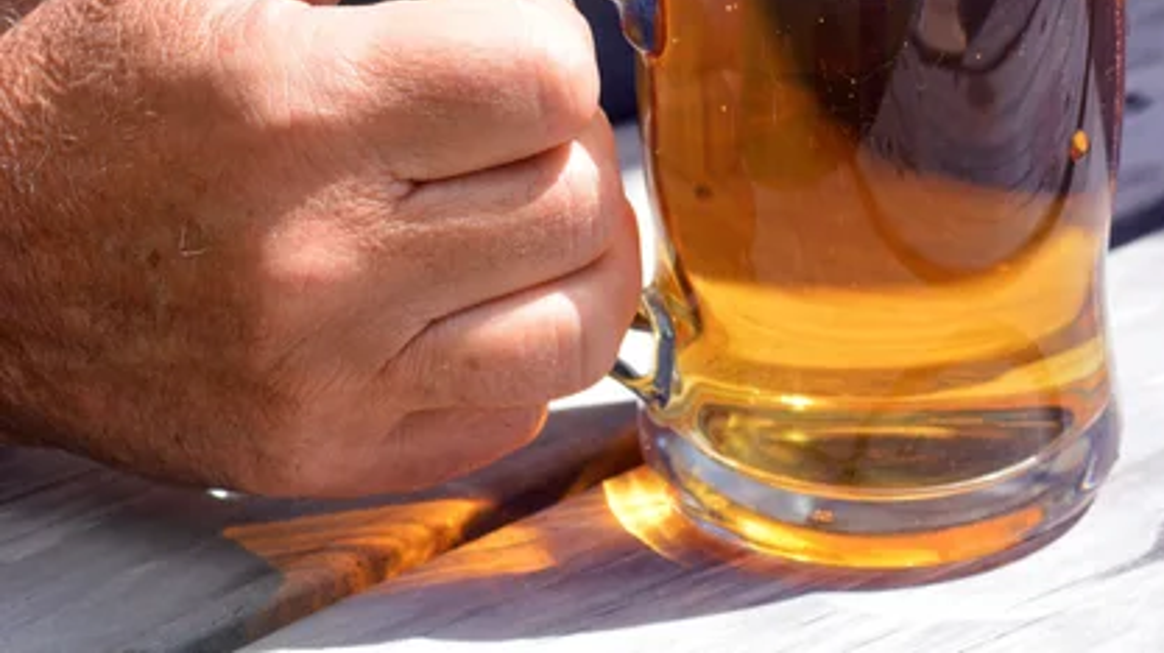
**Distance between the mug handle at (635, 6) and the mug base at (891, 517) please
Answer in inches.**
4.0

